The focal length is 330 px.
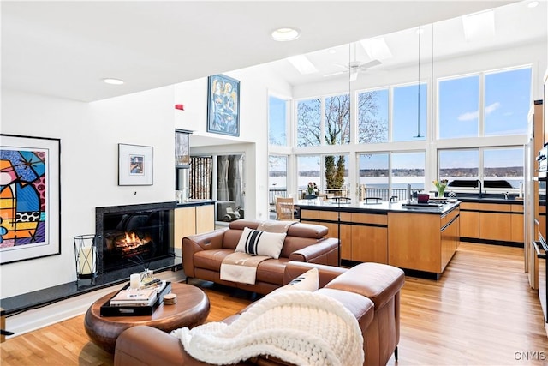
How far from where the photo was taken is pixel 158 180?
185 inches

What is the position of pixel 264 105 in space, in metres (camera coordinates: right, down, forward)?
(-0.26, -2.03, 8.66)

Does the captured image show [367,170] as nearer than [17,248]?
No

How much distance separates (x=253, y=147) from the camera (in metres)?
8.20

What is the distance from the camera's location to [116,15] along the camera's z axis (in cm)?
175

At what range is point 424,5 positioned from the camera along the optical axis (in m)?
1.59

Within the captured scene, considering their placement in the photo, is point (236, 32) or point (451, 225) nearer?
point (236, 32)

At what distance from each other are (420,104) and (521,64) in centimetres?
200

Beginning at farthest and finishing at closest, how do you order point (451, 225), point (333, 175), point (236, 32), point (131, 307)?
point (333, 175), point (451, 225), point (131, 307), point (236, 32)

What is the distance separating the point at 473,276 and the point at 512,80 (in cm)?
482

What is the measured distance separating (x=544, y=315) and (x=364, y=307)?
249 cm

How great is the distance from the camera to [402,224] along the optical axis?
14.9 feet

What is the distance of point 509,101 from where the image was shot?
7016 mm

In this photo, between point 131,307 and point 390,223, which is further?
point 390,223

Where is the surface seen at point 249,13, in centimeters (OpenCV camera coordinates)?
(-12, -87, 170)

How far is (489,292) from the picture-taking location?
12.7 ft

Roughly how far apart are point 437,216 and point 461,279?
2.96ft

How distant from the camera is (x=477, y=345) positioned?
2664 millimetres

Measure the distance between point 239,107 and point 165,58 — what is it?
545 cm

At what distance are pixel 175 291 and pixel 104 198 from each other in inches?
70.6

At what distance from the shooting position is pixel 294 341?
1225 mm

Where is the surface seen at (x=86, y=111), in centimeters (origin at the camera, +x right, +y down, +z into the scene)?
(-217, -83, 386)

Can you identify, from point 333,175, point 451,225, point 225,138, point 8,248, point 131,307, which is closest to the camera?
point 131,307
